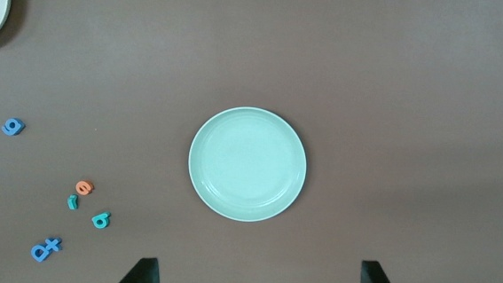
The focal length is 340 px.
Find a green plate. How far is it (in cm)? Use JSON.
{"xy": [247, 154], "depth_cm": 59.6}
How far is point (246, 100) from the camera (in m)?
0.585
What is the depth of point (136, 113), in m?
0.596
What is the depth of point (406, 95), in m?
0.576
